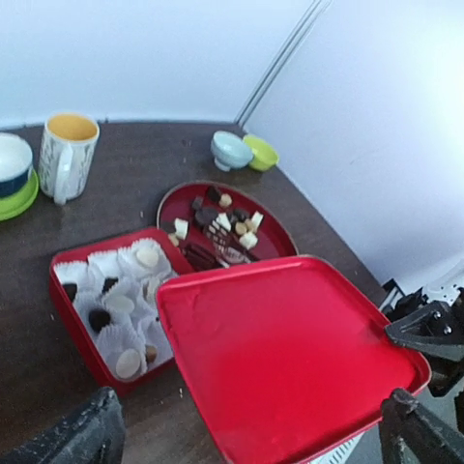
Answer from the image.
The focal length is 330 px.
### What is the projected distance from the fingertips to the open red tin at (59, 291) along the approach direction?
Around 8.5 inches.

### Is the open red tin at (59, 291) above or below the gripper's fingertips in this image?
Above.

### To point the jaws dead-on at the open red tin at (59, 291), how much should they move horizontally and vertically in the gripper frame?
Left 8.9 inches, down 4.1 inches.

